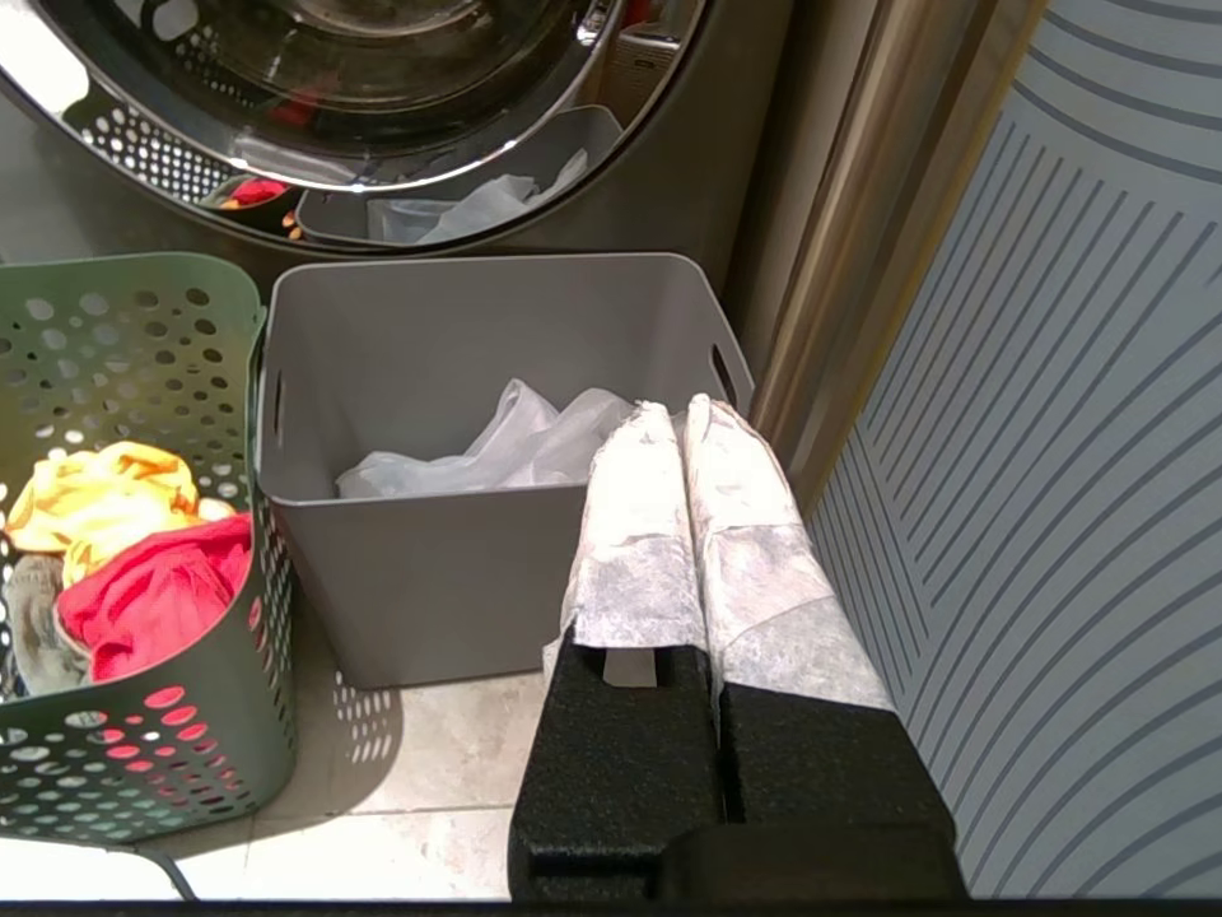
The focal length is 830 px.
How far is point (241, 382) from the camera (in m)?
0.72
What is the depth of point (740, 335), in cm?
82.1
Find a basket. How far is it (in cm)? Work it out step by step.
Position in the image: (50, 345)
Opposite edges: (45, 264), (45, 839)
Size in the image = 839 - 264 = 575 px
True size ≈ 41.7 cm
Depth = focal length · true size / size in the image = 830 · 41.7 / 575 = 60.2 cm
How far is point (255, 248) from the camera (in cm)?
70.0
